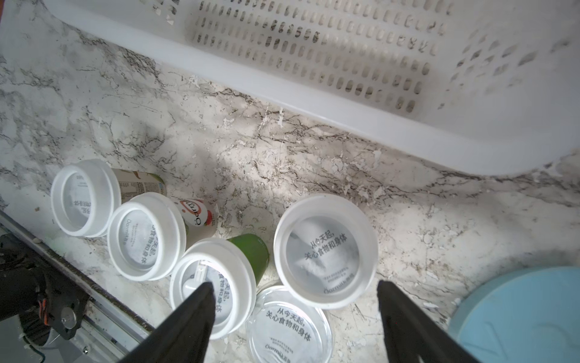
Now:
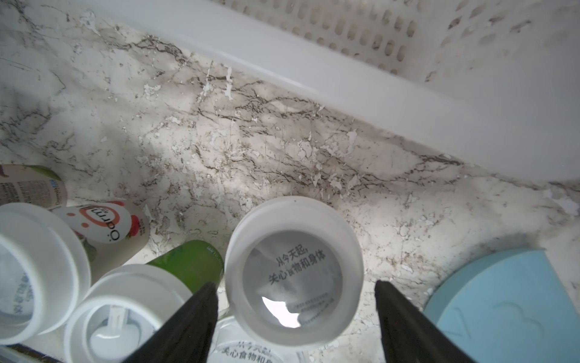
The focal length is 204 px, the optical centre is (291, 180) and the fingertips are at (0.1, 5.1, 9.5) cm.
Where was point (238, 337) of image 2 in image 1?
[280, 301]
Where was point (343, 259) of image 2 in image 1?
[361, 241]
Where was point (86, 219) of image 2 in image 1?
[184, 207]
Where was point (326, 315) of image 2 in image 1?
[346, 285]
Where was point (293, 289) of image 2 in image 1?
[322, 265]
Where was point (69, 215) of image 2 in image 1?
[175, 203]
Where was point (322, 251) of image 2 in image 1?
[344, 235]
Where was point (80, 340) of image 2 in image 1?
[178, 285]
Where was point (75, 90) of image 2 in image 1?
[180, 124]
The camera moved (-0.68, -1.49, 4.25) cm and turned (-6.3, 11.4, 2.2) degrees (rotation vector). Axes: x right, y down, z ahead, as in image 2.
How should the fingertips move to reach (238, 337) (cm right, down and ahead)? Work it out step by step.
Same point in image 1: (280, 301)
Lens distortion: small
With the camera's turn undone = (280, 301) rotated by (6.3, -11.4, -2.2) degrees = (244, 276)
Parallax in y = 276 - 337 = -61 px
Pixels from centre = 276 - 180 = 96 px
Depth = (focal length * move down - pixels from centre * move ahead) / parallax = (204 * (-1.49) - 96 * 4.25) / (-61) = (-303.96 - 408) / (-61) = -711.96 / (-61) = 11.7 cm
Right of the camera ~ -3.1 cm
Down from the camera ~ 8.5 cm
Offset = (right, down, depth) - fingertips = (-3.1, 8.5, 11.7) - (0.1, 5.1, 9.5) = (-3.2, 3.4, 2.2) cm
Between the fingers? no
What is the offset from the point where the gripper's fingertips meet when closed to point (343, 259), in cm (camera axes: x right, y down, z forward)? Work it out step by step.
Same point in image 1: (361, 241)
Lens distortion: small
With the camera's turn undone = (361, 241) rotated by (6.3, -11.4, -2.2) degrees = (319, 213)
Parallax in y = 213 - 259 = -46 px
Pixels from centre = 213 - 180 = 33 px
Depth = (focal length * move down - pixels from centre * move ahead) / parallax = (204 * (-1.49) - 33 * 4.25) / (-46) = (-303.96 - 140.25) / (-46) = -444.21 / (-46) = 9.7 cm
Right of the camera ~ 2.5 cm
Down from the camera ~ 3.5 cm
Offset = (right, down, depth) - fingertips = (2.5, 3.5, 9.7) - (0.1, 5.1, 9.5) = (2.4, -1.6, 0.2) cm
Between the fingers? maybe
